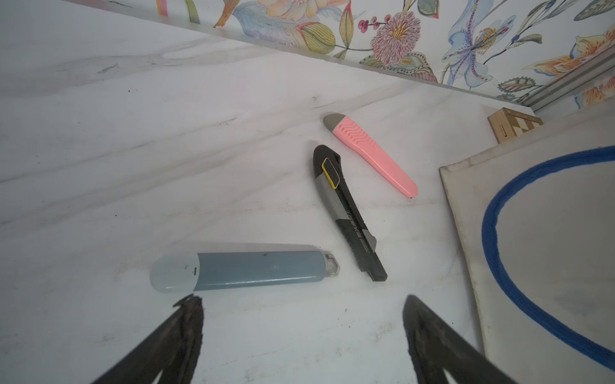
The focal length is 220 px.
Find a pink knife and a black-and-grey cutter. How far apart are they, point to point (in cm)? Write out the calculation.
Pink knife: pixel (344, 128), depth ≈ 28.3 cm
Black-and-grey cutter: pixel (332, 186), depth ≈ 23.7 cm
Difference across the image ≈ 7.4 cm
Depth difference = 28.3 - 23.7 = 4.6 cm
Total distance = sqrt(difference across the image^2 + depth difference^2) = sqrt(7.4^2 + 4.6^2) = 8.7 cm
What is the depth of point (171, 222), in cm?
19.2
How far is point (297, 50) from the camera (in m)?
0.350
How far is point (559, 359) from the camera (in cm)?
20.8
